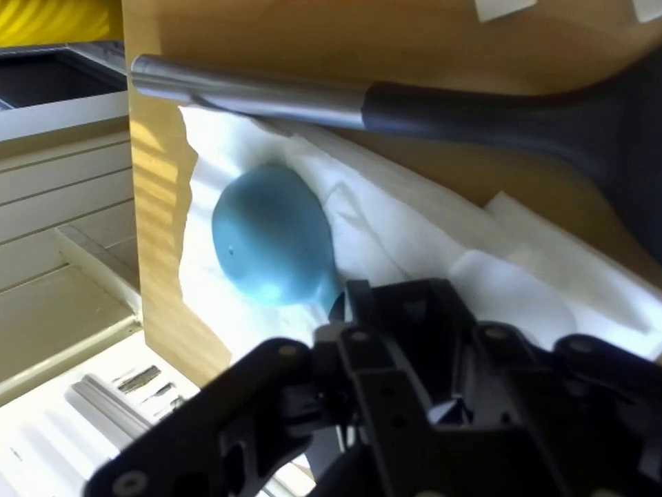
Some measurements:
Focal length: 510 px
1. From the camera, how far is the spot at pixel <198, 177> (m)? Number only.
0.263
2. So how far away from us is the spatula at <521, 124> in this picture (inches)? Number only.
6.9
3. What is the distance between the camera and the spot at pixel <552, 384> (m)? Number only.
0.101
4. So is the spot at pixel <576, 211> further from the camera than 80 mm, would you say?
Yep.
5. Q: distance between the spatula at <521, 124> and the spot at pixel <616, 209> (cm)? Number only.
4.2
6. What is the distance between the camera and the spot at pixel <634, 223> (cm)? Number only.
16.8
